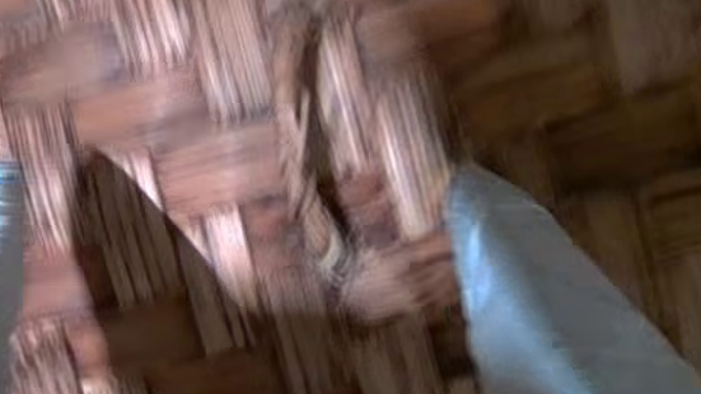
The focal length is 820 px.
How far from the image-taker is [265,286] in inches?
5.71

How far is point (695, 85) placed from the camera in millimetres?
144

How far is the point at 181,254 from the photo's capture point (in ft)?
0.474

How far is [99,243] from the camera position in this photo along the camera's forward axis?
0.144 metres

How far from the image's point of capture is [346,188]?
0.469 ft

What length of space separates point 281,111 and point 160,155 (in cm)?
2.3

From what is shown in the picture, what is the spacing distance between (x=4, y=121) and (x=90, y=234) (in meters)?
0.026

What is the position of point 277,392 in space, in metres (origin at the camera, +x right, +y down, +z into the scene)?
(-0.013, 0.035, 0.147)

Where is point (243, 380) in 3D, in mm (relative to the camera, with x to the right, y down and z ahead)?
(-19, 33, 147)

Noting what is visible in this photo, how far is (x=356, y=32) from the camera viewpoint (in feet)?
0.460

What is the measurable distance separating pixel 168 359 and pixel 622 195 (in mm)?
81

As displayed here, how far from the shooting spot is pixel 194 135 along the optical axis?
14.2 centimetres

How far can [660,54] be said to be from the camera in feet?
0.470

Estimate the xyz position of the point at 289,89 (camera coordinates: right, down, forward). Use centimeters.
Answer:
(-1.1, -1.8, 14.1)

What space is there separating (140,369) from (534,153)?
7.8cm

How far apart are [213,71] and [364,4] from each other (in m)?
0.028

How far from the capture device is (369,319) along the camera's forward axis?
146 mm

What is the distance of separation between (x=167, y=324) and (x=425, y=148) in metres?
0.055
